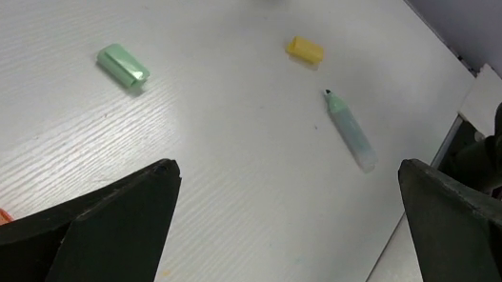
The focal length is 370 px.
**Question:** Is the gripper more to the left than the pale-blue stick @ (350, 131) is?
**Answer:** Yes

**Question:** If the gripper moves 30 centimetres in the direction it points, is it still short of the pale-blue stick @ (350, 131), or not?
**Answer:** No

